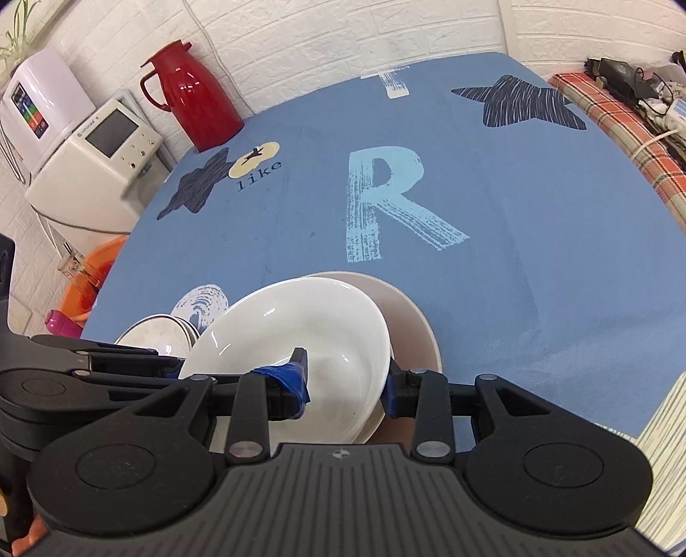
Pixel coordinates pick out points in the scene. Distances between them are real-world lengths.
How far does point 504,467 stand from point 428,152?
0.38 metres

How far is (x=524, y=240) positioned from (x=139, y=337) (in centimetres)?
41.8

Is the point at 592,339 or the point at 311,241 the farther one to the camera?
the point at 311,241

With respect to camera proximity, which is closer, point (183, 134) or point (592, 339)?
point (592, 339)

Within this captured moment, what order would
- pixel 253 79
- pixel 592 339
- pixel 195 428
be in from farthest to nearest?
pixel 253 79
pixel 592 339
pixel 195 428

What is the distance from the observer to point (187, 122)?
2.079 ft

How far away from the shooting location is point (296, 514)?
40mm

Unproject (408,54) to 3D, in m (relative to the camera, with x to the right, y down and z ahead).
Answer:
(0.153, -0.520, 0.600)

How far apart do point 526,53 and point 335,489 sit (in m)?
0.89

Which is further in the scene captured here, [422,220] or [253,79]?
[253,79]

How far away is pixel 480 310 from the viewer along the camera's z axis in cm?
22.8

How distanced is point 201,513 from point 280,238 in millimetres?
341

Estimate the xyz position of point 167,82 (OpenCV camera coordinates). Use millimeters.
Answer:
(-406, -455, 555)

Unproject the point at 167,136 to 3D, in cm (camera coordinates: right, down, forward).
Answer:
(-51.4, -41.7, 77.0)

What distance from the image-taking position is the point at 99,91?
0.61 meters

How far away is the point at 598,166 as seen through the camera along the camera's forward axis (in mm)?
259

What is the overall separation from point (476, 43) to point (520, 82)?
24.2 centimetres

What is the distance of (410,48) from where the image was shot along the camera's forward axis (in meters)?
0.59

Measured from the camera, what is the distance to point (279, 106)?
0.70 m

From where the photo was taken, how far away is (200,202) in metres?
0.52

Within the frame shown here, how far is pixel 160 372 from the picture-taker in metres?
0.15

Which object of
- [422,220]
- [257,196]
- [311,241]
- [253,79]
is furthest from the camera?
[253,79]

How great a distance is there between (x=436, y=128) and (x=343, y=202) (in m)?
0.18
